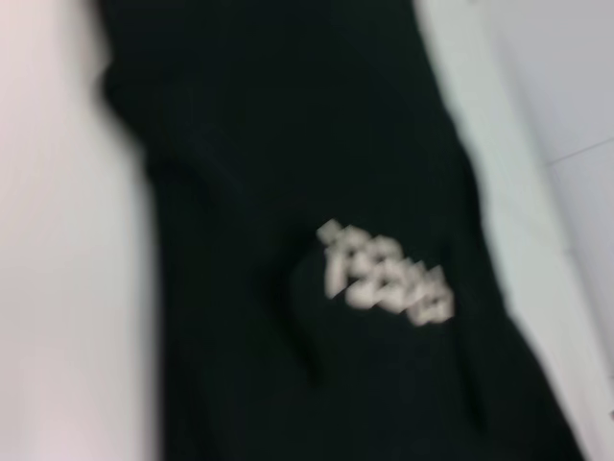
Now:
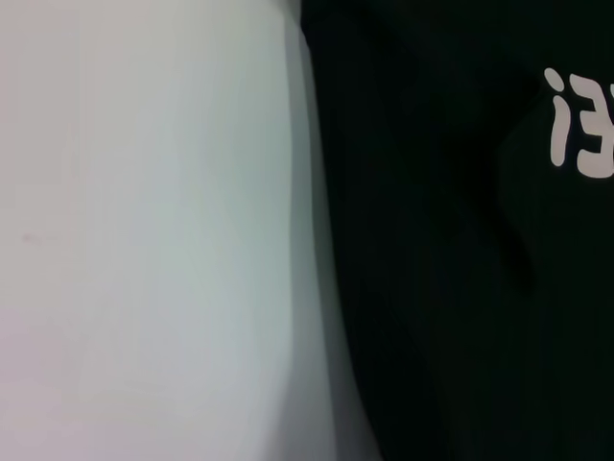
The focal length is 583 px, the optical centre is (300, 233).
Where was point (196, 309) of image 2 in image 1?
[35, 403]
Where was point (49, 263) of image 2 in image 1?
out of view
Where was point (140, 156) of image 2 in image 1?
out of view
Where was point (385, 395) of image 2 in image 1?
out of view
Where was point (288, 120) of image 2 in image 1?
[122, 250]
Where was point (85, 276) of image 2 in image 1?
out of view
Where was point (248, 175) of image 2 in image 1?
[87, 291]
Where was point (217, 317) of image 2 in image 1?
[53, 411]
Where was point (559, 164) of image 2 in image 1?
[331, 298]
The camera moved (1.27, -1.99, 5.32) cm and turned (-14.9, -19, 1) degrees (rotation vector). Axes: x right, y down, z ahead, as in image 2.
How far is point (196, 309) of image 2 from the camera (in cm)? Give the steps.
Match in image 1: (35, 403)
Lens distortion: small
Corrected for the turn = (35, 403) rotated by (14.9, 19, -1) degrees = (252, 241)
Disparity in y = 241 - 309 = -68 px
Pixels from centre = 241 - 233 = 8 px
Depth = (focal length × move down - pixels from centre × move ahead) / disparity = (583 × (-1.99) - 8 × 5.32) / (-68) = (-1160.17 - 42.56) / (-68) = -1202.73 / (-68) = 17.7 cm
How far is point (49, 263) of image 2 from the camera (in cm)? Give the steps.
Match in image 1: out of view, so can't triangulate
Estimated depth ≈ 15.0 cm
